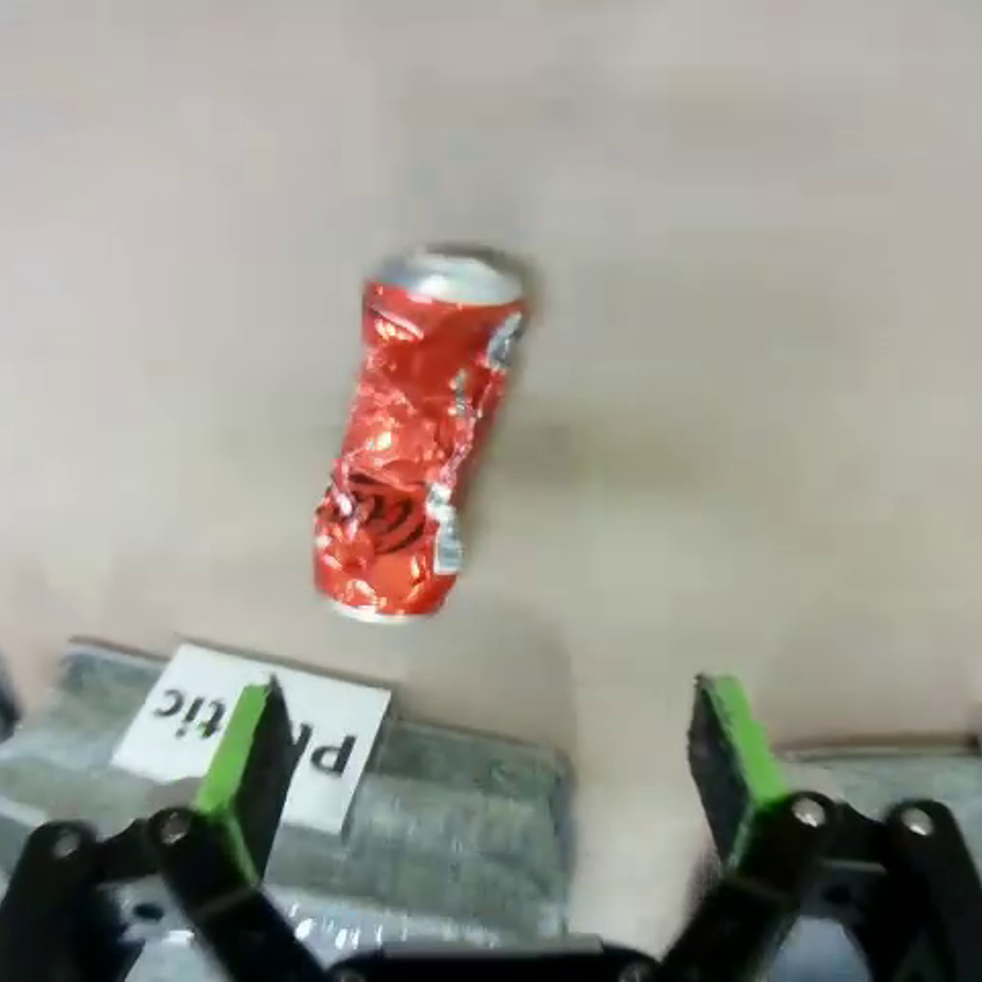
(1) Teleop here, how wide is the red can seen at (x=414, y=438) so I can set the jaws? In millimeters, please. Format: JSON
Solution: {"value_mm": 48}
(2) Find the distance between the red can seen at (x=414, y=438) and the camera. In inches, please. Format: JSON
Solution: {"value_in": 9.7}
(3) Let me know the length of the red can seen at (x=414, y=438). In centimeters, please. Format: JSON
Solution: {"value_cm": 13.0}
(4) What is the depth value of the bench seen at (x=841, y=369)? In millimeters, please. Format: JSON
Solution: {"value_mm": 242}
